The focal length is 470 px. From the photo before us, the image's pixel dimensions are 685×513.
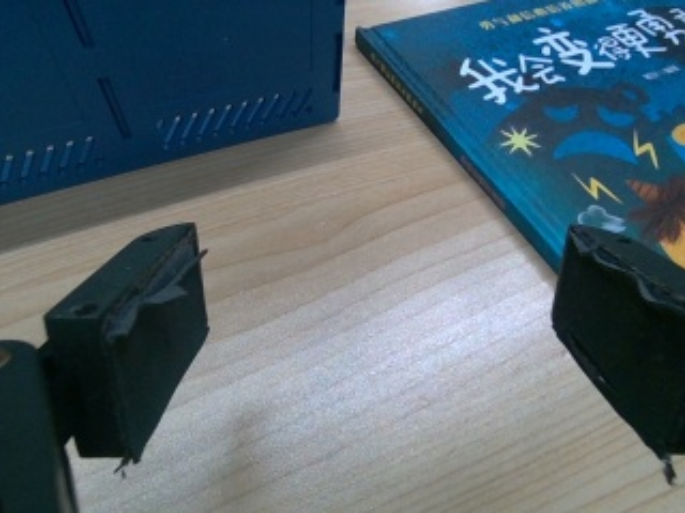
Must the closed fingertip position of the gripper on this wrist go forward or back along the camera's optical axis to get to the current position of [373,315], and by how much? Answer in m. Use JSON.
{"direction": "forward", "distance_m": 0.041}

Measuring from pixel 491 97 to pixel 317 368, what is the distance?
145mm

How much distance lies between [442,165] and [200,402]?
129 millimetres

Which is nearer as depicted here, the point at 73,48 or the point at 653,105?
the point at 73,48

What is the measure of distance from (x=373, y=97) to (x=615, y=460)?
0.560 ft

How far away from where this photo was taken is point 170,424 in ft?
0.430

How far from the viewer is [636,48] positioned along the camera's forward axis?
234 millimetres

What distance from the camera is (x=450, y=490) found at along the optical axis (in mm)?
124

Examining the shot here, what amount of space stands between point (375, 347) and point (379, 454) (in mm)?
32

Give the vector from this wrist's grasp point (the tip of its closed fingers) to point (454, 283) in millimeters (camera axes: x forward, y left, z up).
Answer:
(49, -27, -7)

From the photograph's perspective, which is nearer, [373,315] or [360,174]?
[373,315]

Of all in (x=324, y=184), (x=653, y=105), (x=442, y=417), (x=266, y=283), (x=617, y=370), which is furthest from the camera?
(x=653, y=105)

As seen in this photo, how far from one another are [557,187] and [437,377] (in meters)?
0.091

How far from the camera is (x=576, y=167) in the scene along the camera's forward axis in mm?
183

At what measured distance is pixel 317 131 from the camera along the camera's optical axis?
20.2cm

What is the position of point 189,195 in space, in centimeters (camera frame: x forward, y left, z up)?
(17.8, 5.8, 2.3)

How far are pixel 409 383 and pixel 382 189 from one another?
0.079m

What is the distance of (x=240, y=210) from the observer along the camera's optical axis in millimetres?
175

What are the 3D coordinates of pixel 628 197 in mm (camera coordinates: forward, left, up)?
(175, -109, 23)

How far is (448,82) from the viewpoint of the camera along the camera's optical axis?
0.694ft

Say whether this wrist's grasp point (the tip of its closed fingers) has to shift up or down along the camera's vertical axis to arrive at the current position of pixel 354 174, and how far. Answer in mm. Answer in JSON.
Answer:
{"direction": "up", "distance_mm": 35}

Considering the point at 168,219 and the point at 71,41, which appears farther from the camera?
the point at 168,219

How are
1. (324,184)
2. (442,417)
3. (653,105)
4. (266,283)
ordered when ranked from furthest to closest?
(653,105) > (324,184) > (266,283) > (442,417)

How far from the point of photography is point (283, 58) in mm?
172

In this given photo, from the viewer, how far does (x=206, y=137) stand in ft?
0.611

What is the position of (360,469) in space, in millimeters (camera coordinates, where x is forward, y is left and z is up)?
(126, -5, -58)

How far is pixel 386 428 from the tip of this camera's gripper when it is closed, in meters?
0.052
